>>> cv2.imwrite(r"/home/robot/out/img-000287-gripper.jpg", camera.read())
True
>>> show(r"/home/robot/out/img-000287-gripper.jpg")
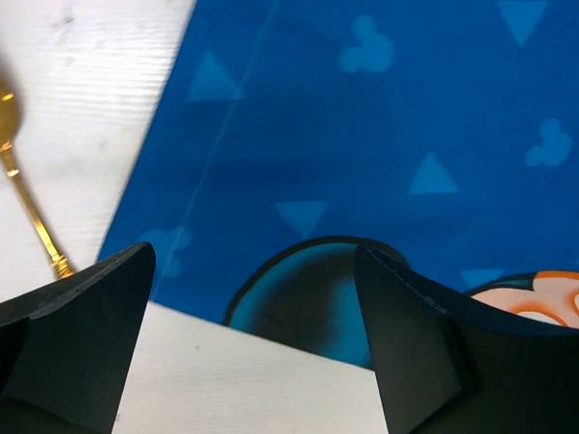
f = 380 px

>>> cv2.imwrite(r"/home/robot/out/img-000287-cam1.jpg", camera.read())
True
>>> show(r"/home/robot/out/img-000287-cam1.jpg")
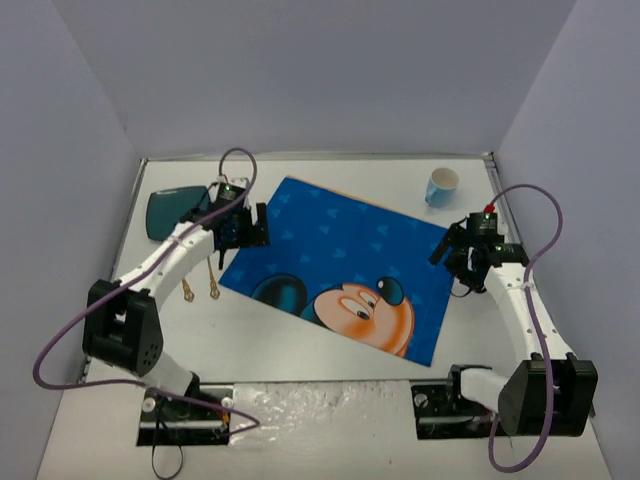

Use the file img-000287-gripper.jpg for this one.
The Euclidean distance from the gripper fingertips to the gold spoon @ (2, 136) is 0.170m.
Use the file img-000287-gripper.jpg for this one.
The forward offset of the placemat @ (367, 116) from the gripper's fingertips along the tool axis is 0.121m.
